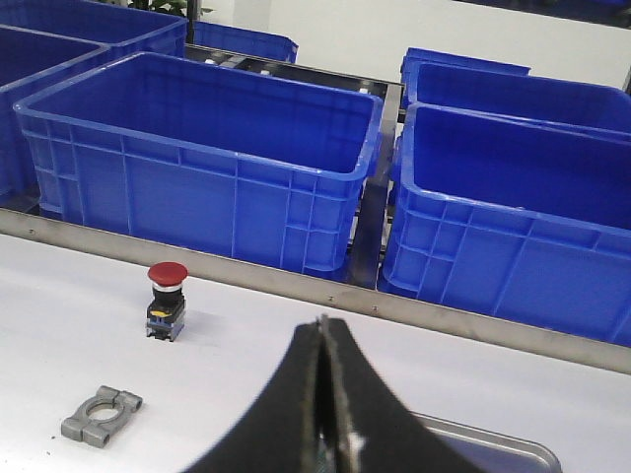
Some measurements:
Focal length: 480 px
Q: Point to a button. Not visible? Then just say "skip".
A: column 166, row 297
